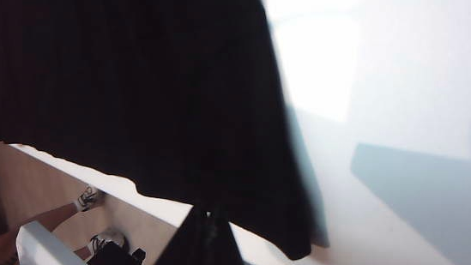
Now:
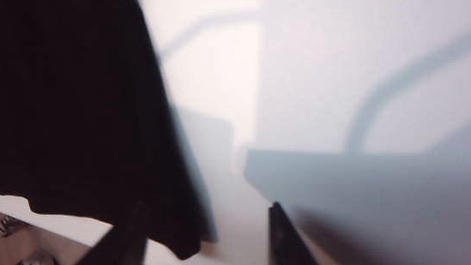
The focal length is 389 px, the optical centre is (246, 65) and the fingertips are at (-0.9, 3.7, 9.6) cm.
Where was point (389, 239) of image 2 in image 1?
out of view
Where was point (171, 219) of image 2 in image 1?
[282, 216]
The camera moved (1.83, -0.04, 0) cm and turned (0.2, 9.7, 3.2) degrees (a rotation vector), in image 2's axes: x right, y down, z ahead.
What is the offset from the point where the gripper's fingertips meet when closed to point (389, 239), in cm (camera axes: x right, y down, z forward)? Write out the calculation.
Match in image 1: out of view, so can't triangulate
Depth ~ 9.8 cm
Right of the camera = (x - centre x) * depth / focal length = (389 - 246) * 9.8 / 389 = 3.6 cm
Down from the camera = (y - centre y) * depth / focal length = (239 - 65) * 9.8 / 389 = 4.4 cm
Offset = (right, down, depth) - fingertips = (3.6, 4.4, 9.8) - (-0.9, 3.7, 9.6) = (4.5, 0.7, 0.2) cm
Would the fingertips close on that exact spot? maybe
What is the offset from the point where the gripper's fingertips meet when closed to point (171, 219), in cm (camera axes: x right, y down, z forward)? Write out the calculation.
Match in image 1: (282, 216)
Lens distortion: small
Corrected for the turn = (282, 216) rotated by (-0.2, -9.7, -3.2) degrees = (224, 217)
Disparity in x = 224 - 171 = 53 px
Pixels from centre = 224 - 246 = -22 px
Depth = (focal length * move right - pixels from centre * move ahead) / disparity = (389 * 1.83 - (-22) * 0) / 53 = (711.87 - 0) / 53 = 711.87 / 53 = 13.4 cm
Right of the camera = (x - centre x) * depth / focal length = (171 - 246) * 13.4 / 389 = -2.6 cm
Down from the camera = (y - centre y) * depth / focal length = (219 - 65) * 13.4 / 389 = 5.3 cm
Offset = (right, down, depth) - fingertips = (-2.6, 5.3, 13.4) - (-0.9, 3.7, 9.6) = (-1.7, 1.6, 3.8) cm
Would the fingertips close on that exact spot? no
